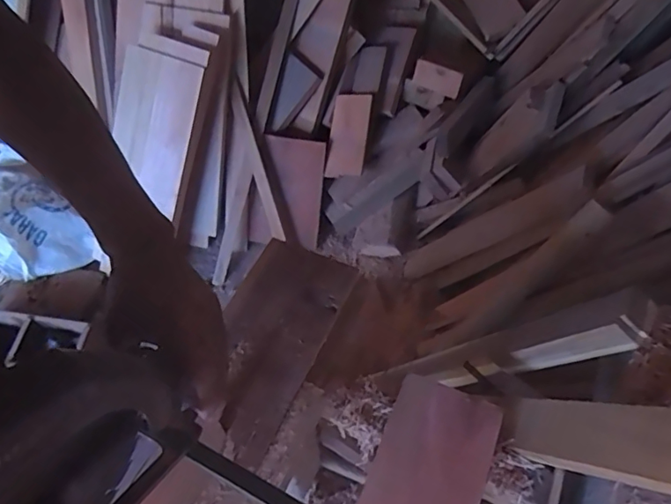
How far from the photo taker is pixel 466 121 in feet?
4.556

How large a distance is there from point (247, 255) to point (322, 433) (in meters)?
0.703

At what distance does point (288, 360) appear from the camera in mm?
540

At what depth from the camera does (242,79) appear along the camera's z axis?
1.258 m

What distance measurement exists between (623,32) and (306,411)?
3.381ft

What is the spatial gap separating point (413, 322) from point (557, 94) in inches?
23.79

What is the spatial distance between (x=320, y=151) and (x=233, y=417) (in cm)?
91.2

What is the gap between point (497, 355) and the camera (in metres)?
0.693

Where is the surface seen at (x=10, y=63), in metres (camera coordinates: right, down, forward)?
(-0.231, -0.134, 0.370)

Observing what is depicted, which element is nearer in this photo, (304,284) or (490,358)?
(304,284)

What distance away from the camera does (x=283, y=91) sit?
134.2cm

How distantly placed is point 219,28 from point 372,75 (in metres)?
0.404

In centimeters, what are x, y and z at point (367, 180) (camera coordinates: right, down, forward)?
(8.1, -18.1, 131.8)

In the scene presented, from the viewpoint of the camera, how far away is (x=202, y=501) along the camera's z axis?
0.487 m

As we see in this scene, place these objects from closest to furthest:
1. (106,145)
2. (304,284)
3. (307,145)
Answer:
(106,145) < (304,284) < (307,145)

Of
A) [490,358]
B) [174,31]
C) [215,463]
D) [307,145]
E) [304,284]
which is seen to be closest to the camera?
[215,463]

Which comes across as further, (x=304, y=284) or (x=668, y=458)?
(x=304, y=284)

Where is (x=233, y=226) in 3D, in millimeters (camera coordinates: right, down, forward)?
(-270, -69, 1386)

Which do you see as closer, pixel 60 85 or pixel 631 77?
pixel 60 85

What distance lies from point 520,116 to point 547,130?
2.89 inches

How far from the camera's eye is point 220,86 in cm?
125.9

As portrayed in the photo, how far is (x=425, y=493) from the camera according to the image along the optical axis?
0.549 metres

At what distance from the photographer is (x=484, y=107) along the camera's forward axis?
131.8 cm
